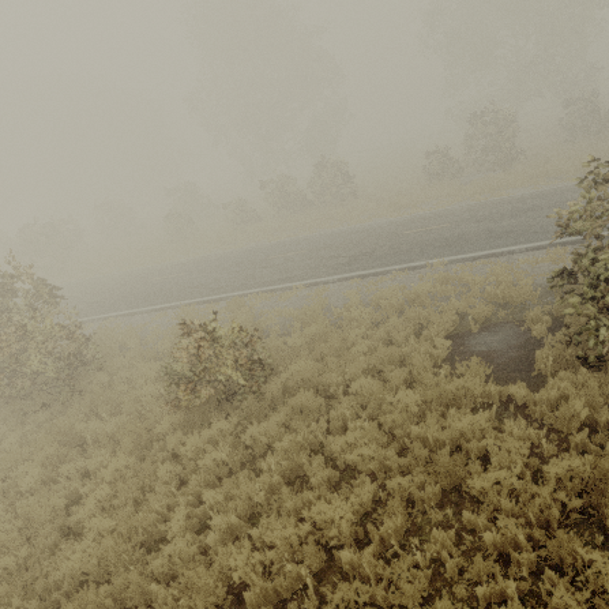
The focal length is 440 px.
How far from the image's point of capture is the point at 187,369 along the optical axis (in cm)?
816

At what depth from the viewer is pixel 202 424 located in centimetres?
846

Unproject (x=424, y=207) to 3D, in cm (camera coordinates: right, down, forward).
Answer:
(580, -454, 2086)

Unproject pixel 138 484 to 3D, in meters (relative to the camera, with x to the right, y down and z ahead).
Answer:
(-2.81, 3.10, 7.51)

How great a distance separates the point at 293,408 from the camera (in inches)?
310

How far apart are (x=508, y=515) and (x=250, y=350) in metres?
5.84

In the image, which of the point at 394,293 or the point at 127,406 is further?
the point at 394,293

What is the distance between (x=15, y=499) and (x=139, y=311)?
977cm

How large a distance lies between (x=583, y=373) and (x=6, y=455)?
34.9ft

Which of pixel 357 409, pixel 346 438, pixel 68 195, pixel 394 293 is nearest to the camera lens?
pixel 346 438

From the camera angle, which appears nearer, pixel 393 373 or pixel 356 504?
pixel 356 504

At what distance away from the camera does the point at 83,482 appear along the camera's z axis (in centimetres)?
806

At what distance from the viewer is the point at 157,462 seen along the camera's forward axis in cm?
764

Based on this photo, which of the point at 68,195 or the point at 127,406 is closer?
the point at 127,406

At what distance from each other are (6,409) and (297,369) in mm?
7590

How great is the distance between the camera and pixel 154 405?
9481 mm

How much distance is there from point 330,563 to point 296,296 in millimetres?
9710

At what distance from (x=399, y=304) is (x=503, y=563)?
23.8 ft

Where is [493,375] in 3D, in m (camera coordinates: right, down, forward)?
(3.57, 1.34, 7.79)

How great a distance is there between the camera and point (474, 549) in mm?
4737

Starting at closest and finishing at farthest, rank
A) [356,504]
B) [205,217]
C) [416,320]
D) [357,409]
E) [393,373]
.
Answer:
[356,504]
[357,409]
[393,373]
[416,320]
[205,217]
